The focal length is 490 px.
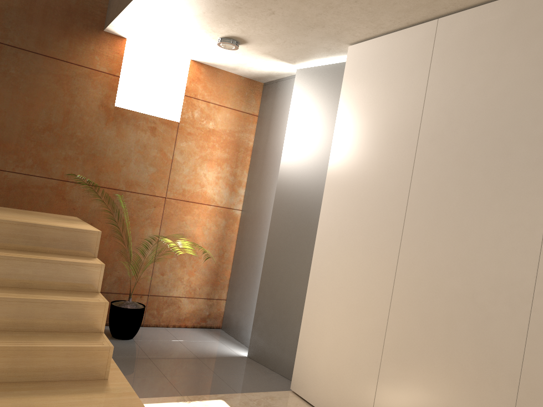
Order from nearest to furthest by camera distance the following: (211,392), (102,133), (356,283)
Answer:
1. (356,283)
2. (211,392)
3. (102,133)

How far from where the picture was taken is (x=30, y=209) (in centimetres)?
399

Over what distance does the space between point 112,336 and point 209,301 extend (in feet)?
3.51

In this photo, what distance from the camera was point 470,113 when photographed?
2545 mm

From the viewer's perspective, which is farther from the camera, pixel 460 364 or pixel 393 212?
pixel 393 212

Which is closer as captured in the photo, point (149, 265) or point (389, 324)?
point (389, 324)

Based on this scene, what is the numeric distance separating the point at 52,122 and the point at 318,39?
7.38 feet

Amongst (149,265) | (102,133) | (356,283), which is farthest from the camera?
(149,265)

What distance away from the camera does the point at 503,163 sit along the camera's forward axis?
92.1 inches

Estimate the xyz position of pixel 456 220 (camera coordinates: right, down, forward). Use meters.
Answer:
(0.94, 0.09, 2.52)

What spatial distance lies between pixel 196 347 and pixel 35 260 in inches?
69.2

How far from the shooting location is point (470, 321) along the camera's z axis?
92.9 inches

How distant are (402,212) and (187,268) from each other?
252cm

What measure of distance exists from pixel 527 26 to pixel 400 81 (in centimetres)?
80

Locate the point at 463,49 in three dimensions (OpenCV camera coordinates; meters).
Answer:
(1.03, -0.83, 2.64)

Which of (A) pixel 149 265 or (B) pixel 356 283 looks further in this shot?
(A) pixel 149 265

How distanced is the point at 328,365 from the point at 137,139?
101 inches

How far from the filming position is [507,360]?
2177 mm

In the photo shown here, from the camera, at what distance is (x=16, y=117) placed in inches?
153

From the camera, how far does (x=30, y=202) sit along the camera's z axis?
3983mm

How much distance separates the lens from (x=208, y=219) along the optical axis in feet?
15.8

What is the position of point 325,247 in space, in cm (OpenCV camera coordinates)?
(37, 30, 338)

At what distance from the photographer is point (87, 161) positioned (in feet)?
13.7
